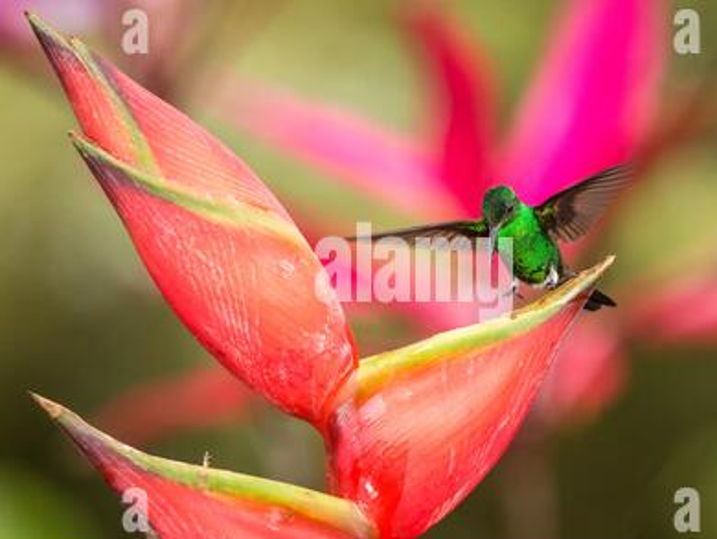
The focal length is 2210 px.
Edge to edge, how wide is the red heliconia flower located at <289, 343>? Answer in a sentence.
I'd put it at 18.5cm.
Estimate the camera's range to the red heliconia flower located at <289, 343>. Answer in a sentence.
I'd say 63.4cm.
